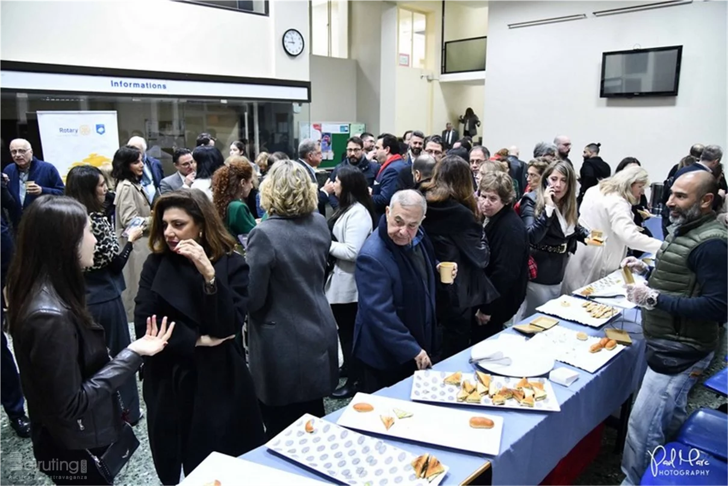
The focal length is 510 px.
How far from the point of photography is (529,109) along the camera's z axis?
9.98 meters

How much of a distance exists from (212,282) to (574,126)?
910cm

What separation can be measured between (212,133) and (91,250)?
7227mm

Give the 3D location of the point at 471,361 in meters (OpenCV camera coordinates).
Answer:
(0.45, 0.49, 2.12)

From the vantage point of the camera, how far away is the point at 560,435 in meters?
1.85

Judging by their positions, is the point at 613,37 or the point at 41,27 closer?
the point at 41,27

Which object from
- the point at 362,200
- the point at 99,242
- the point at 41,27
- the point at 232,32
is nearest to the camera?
the point at 99,242

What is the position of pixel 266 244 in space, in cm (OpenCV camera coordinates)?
(-40, 1, 209)

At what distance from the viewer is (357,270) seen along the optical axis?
2227 mm

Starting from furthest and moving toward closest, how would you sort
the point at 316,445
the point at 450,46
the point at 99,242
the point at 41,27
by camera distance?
the point at 450,46, the point at 41,27, the point at 99,242, the point at 316,445

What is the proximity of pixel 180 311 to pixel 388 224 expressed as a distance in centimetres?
92

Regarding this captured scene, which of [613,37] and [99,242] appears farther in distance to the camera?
[613,37]

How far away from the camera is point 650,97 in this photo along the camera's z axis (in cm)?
837

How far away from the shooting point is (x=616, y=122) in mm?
8852

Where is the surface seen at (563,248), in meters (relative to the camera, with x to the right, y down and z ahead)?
(1.24, 0.03, 3.16)

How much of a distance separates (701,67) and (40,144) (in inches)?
371

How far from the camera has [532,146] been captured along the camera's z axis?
10023 millimetres

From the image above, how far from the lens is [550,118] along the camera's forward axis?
9711mm

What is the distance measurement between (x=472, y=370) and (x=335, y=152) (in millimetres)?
10854

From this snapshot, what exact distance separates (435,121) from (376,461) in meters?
12.9

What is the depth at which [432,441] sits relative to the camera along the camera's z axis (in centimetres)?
155

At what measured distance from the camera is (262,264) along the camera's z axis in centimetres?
208

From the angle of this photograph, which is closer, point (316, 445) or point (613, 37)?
point (316, 445)
